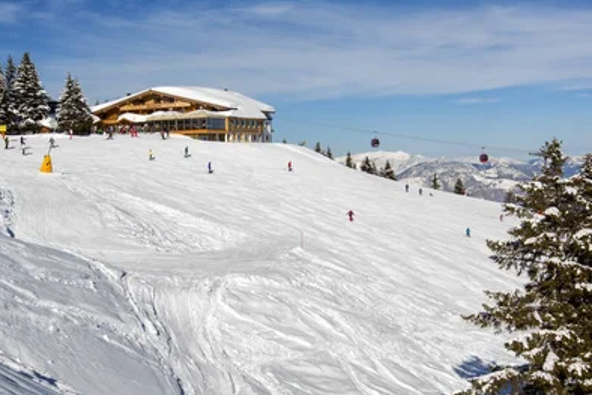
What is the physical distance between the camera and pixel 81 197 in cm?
2778

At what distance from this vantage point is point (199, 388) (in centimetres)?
1254

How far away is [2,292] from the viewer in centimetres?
1204

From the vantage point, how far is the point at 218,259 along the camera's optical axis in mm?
22855

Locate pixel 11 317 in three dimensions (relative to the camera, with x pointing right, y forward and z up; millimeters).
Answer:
(-5652, 10884, -2389)

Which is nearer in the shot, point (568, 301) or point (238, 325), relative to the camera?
point (568, 301)

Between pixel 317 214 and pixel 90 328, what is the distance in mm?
25112

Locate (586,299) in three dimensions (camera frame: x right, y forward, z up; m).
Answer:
(5.68, 10.96, -2.01)

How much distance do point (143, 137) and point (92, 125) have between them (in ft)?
57.3

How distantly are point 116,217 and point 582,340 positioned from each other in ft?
66.8

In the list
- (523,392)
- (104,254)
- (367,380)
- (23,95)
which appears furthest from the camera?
(23,95)

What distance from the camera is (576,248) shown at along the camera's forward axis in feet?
36.2

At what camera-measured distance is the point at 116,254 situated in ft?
68.5

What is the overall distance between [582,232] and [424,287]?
15079 mm

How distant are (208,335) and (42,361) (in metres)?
6.42

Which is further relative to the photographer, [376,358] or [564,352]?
[376,358]

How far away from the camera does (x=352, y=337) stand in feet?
59.0

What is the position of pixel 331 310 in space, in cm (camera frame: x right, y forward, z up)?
(124, 1956, -398)

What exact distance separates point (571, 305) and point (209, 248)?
1681 centimetres

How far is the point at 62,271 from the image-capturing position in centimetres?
1562

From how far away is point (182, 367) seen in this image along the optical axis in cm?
1325

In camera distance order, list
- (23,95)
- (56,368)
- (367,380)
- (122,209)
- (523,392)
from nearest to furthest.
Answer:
(56,368)
(523,392)
(367,380)
(122,209)
(23,95)

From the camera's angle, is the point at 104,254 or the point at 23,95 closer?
the point at 104,254
